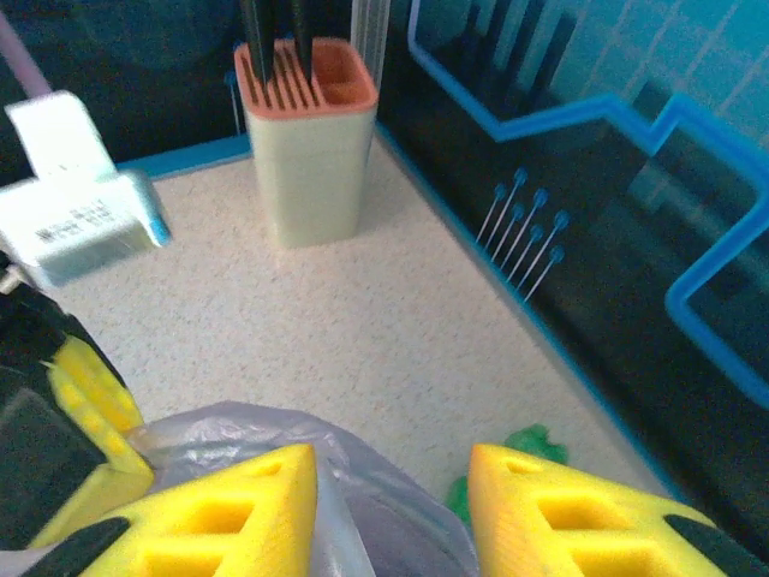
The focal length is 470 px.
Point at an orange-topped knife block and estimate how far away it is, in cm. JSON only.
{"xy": [310, 129], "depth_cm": 45.7}
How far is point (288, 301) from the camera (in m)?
0.56
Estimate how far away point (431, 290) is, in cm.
59.5
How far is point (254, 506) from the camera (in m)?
0.07
